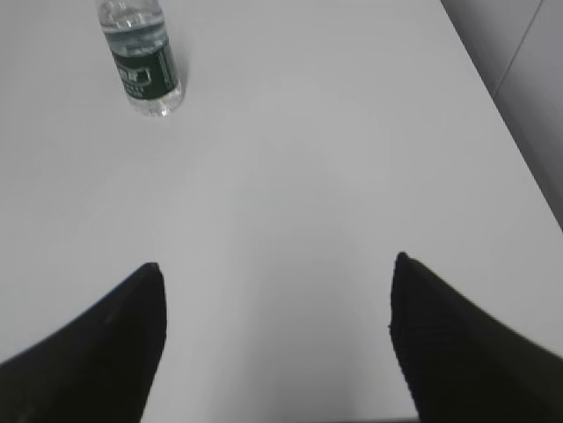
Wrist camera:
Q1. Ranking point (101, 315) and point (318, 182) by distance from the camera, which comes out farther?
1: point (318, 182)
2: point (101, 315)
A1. 1

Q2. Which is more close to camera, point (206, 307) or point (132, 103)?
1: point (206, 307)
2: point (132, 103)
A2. 1

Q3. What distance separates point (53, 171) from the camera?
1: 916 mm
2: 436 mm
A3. 2

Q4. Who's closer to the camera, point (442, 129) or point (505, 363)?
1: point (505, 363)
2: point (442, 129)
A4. 1

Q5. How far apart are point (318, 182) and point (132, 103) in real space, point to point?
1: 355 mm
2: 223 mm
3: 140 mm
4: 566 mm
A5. 2

